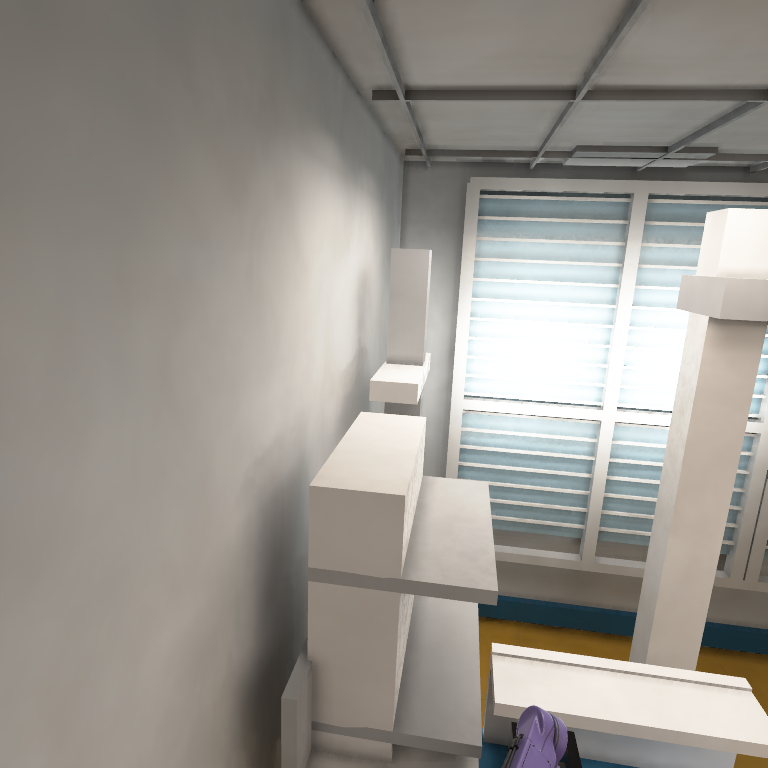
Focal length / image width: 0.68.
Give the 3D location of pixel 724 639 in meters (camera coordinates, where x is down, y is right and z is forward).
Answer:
(1.580, 2.106, 3.293)

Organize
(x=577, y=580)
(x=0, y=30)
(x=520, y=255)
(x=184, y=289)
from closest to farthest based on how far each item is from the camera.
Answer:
(x=0, y=30) → (x=184, y=289) → (x=520, y=255) → (x=577, y=580)

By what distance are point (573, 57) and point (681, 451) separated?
1.248 m

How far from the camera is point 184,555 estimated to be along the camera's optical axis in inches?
32.48

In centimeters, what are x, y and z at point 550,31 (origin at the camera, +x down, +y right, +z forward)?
(-83.1, 39.2, 125.4)

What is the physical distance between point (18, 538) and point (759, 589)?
376.0cm

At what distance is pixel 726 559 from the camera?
3.153m

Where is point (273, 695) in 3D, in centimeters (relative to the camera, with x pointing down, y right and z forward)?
(78.1, -27.7, 133.5)

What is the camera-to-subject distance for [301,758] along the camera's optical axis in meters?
1.046

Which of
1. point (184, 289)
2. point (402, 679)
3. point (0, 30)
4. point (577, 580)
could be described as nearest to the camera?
point (0, 30)

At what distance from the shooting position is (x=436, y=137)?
7.863 feet

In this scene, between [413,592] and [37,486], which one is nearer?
[37,486]

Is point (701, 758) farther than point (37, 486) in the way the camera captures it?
Yes

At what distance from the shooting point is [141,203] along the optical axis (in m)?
0.651

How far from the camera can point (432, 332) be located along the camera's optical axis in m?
3.193

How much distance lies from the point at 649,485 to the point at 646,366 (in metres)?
0.711

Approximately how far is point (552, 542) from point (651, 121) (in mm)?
2423

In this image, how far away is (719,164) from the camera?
2.732 meters

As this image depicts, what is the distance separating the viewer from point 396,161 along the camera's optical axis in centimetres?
272.8

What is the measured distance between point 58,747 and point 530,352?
2.797 meters

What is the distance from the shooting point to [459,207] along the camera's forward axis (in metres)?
3.011

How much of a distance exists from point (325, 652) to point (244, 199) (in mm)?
882

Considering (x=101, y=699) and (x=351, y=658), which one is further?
(x=351, y=658)
